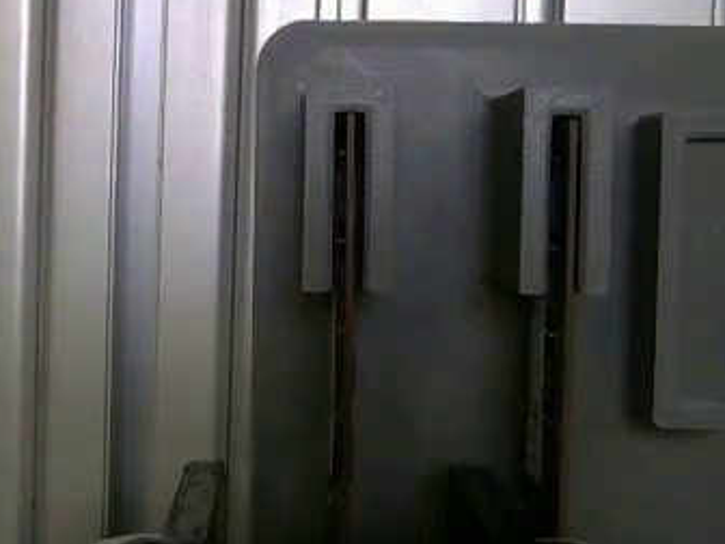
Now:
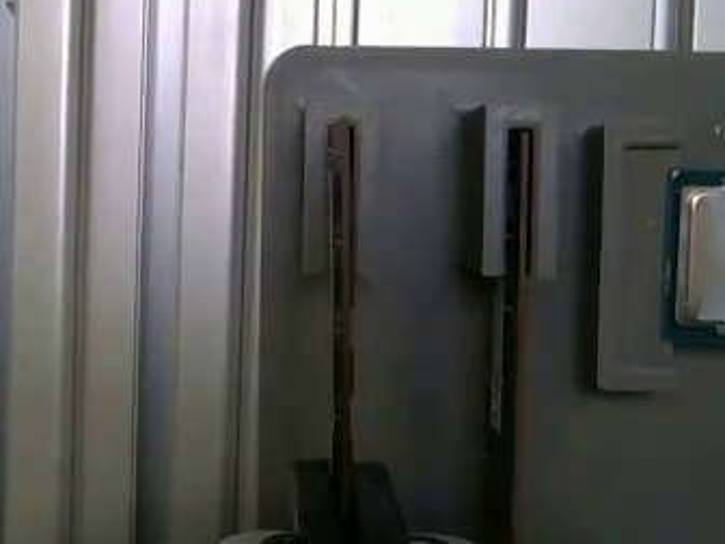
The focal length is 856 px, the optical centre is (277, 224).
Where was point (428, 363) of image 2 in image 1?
[450, 395]
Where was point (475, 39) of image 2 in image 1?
[505, 14]
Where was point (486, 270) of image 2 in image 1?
[524, 288]
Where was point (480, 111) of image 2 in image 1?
[515, 96]
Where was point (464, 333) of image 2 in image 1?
[494, 359]
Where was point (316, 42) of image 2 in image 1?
[318, 15]
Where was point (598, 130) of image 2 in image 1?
[654, 120]
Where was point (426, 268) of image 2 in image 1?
[448, 282]
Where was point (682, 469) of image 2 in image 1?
out of view
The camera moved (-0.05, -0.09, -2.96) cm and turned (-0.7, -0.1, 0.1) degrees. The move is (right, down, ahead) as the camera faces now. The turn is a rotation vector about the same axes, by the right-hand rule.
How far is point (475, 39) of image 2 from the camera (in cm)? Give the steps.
In image 1: (505, 14)
Lens distortion: small
With the camera's turn undone = (505, 14) rotated by (0.7, 0.1, -0.1) degrees = (507, 2)
Shift in y = 2 − 39 = -37 px
Pixels from centre = 2 − 224 = -222 px
Depth = (focal length × move down − pixels from centre × move ahead) / shift = (856 × (-0.09) − (-222) × (-2.96)) / (-37) = (-77.04 − 657.12) / (-37) = -734.16 / (-37) = 19.8 cm
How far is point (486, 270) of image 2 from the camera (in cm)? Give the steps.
In image 1: (524, 288)
Lens distortion: small
With the camera's turn undone = (524, 288) rotated by (0.7, 0.1, -0.1) degrees = (526, 277)
Shift in x = 526 − 486 = 40 px
Pixels from centre = 526 − 277 = 249 px
Depth = (focal length × move right − pixels from centre × move ahead) / shift = (856 × (-0.05) − 249 × (-2.96)) / 40 = (-42.8 − (-737.04)) / 40 = 694.24 / 40 = 17.4 cm
